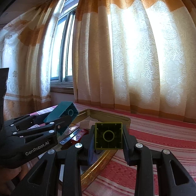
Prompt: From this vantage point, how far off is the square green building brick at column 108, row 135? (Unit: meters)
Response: In this image, the depth of the square green building brick at column 108, row 135 is roughly 0.098 m.

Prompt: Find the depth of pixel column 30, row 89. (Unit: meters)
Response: The camera depth at pixel column 30, row 89 is 0.968 m.

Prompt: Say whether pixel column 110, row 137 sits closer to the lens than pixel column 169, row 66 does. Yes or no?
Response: yes

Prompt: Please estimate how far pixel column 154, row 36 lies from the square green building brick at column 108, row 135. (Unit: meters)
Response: A string stretched from pixel column 154, row 36 to the square green building brick at column 108, row 135 would measure 0.492 m.

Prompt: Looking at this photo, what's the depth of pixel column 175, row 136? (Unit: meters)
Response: The distance between the lens and pixel column 175, row 136 is 0.230 m.

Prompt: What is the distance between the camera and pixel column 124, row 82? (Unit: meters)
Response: The estimated depth of pixel column 124, row 82 from the camera is 0.457 m.

